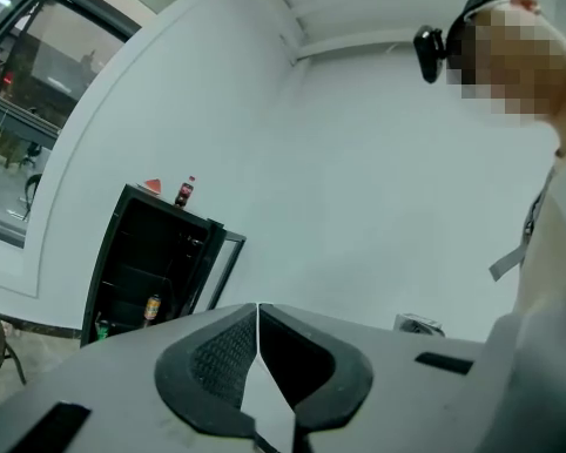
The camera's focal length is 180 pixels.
the spot at (219, 82) depth (from camera) (cm) ... 82.7
the spot at (199, 163) or the spot at (137, 286) farther away ... spot at (199, 163)
the spot at (402, 235)-to-spot at (247, 159) depth gap (cm) ... 42.9
nearest to cam (the spot at (377, 324)|the spot at (352, 69)) ... spot at (377, 324)
spatial distance the spot at (219, 82) to the spot at (402, 235) (cm) ... 124.6
straight-line distance the spot at (137, 286) to the spot at (199, 163) (cm) ... 73.2
3D dist the spot at (247, 159) to the spot at (352, 69) (cm) ... 109.4
